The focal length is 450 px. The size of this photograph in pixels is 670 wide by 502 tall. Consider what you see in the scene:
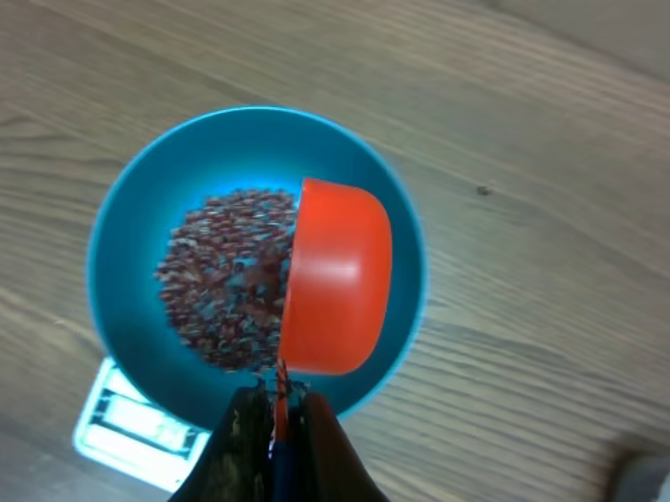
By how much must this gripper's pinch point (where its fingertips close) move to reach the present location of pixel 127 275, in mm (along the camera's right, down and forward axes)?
(-104, -21, 143)

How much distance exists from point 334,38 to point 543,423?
32.9cm

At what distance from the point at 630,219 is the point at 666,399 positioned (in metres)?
0.134

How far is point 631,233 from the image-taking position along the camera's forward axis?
1.208ft

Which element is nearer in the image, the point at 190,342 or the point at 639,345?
the point at 190,342

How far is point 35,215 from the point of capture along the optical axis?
30.5cm

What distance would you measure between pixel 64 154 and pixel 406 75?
270mm

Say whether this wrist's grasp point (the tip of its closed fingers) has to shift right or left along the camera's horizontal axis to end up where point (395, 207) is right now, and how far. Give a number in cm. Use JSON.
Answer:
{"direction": "right", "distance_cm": 4.0}

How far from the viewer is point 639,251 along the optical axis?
0.366 meters

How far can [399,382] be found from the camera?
321 mm

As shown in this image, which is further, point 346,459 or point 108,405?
point 108,405

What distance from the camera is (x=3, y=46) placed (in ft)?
1.061

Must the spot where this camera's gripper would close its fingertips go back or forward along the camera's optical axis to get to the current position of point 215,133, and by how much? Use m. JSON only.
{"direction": "forward", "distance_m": 0.146}

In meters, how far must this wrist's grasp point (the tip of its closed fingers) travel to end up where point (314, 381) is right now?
0.161

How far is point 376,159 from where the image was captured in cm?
23.6

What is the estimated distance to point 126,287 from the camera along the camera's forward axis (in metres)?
0.235

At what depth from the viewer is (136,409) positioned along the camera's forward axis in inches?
10.84

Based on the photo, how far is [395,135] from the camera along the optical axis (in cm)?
35.5

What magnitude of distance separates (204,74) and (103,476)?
295mm

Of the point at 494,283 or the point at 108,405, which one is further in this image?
the point at 494,283

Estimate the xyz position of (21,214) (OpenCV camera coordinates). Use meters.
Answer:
(-0.225, -0.027, 0.303)

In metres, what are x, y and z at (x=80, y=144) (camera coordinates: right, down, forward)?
(-0.189, -0.079, 0.319)

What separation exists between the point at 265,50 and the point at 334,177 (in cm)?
15.2

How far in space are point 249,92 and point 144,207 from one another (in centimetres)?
14.6

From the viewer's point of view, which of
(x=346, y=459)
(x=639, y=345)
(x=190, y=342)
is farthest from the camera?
(x=639, y=345)

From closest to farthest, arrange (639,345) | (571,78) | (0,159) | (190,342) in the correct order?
(190,342)
(0,159)
(639,345)
(571,78)

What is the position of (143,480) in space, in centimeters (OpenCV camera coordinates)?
(-12.6, 15.0, 28.4)
